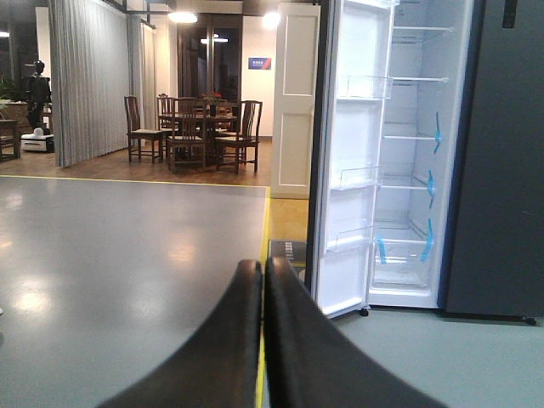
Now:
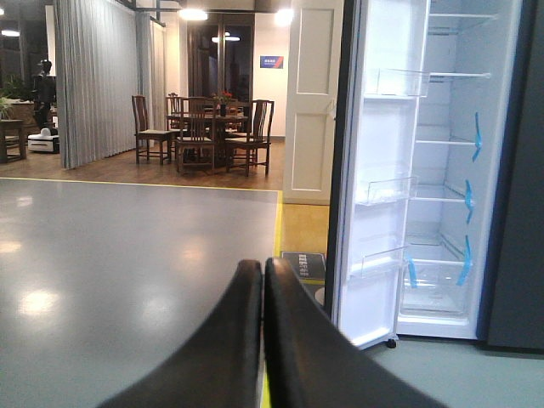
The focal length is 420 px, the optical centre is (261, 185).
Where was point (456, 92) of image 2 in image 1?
[421, 94]
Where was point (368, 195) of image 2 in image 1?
[341, 182]
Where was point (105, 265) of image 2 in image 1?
[107, 252]
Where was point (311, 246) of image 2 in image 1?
[297, 235]
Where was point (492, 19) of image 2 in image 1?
[448, 32]
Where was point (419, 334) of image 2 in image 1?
[388, 305]
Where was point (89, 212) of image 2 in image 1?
[87, 207]
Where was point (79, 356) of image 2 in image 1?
[91, 325]
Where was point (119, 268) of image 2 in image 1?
[120, 254]
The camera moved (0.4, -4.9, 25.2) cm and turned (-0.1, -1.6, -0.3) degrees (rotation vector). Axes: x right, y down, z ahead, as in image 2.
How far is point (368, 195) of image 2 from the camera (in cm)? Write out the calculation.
Same point in image 1: (341, 182)
Lens distortion: small
With the camera's turn undone = (341, 182) rotated by (0.1, 1.6, 0.3) degrees = (353, 182)
Disparity in x = 353 − 368 = -15 px
Pixels from centre = 353 − 261 = 92 px
Depth = (focal length × move right − pixels from centre × move ahead) ÷ disparity = (420 × 0.4 − 92 × 25.2) ÷ (-15) = (168 − 2318.4) ÷ (-15) = -2150.4 ÷ (-15) = 143.4 cm
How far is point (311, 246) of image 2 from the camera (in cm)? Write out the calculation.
Same point in image 1: (297, 235)
Lens distortion: small
With the camera's turn undone = (297, 235) rotated by (0.1, 1.6, 0.3) degrees = (309, 235)
Disparity in y = 235 − 246 = -11 px
Pixels from centre = 235 − 185 = 50 px
Depth = (focal length × move down − pixels from centre × move ahead) ÷ disparity = (420 × (-4.9) − 50 × 25.2) ÷ (-11) = (-2058 − 1260) ÷ (-11) = -3318 ÷ (-11) = 301.6 cm
